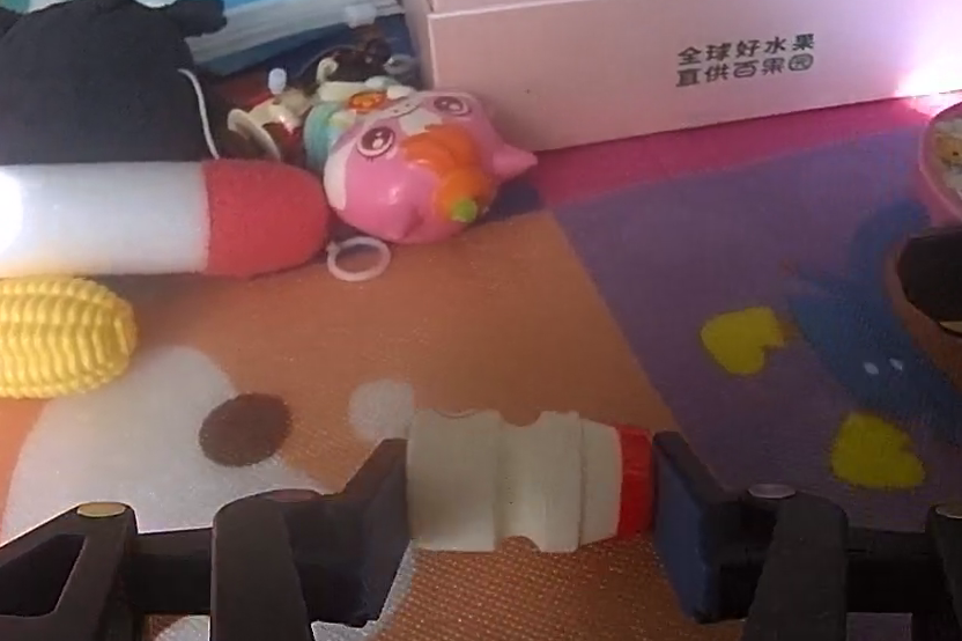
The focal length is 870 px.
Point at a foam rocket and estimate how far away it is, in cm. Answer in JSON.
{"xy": [27, 219], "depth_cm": 18.6}
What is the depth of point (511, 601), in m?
0.155
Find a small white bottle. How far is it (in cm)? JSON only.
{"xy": [524, 491], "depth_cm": 13.2}
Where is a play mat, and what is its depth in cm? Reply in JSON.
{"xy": [84, 479], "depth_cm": 18.1}
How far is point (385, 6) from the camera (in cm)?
33.9
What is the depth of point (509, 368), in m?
0.203
